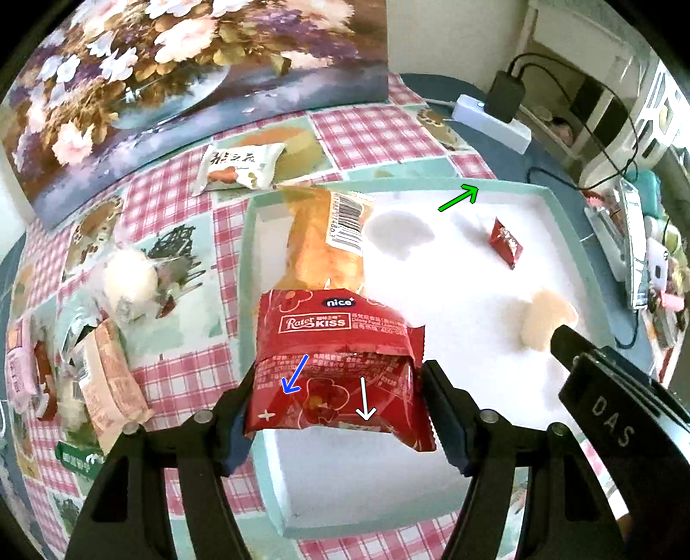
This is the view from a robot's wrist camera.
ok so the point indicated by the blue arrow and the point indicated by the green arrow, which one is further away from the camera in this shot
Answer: the point indicated by the green arrow
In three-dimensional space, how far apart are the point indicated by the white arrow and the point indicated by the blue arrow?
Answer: about 0.029m
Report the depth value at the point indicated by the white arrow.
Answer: about 0.084m
